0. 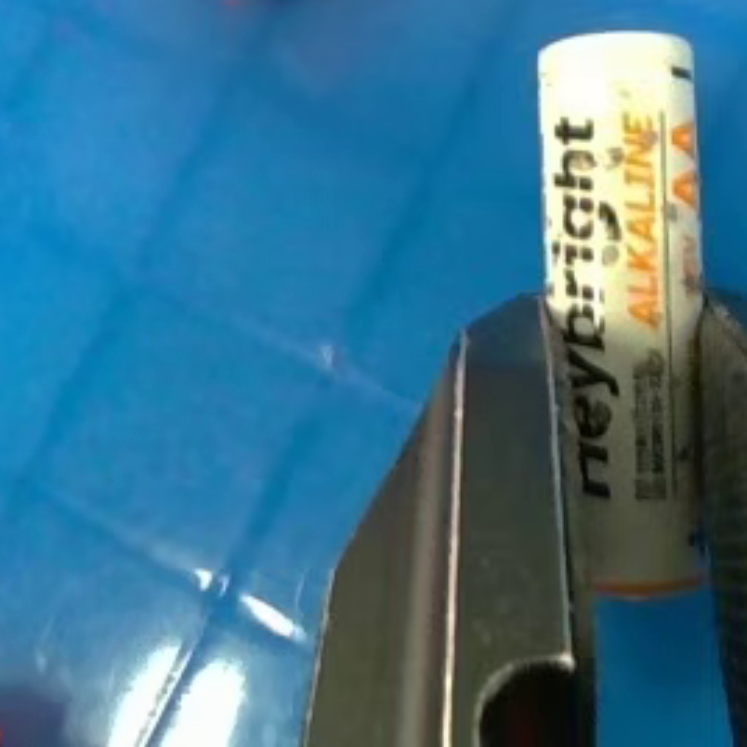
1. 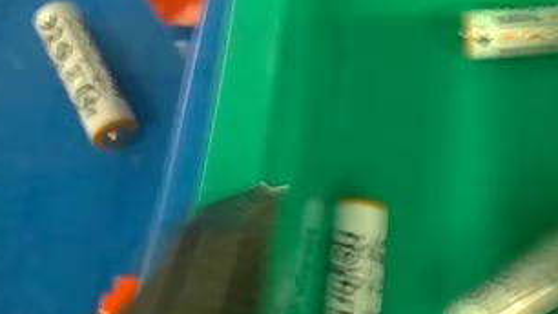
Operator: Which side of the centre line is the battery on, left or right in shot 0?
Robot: Right
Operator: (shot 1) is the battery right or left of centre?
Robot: Left
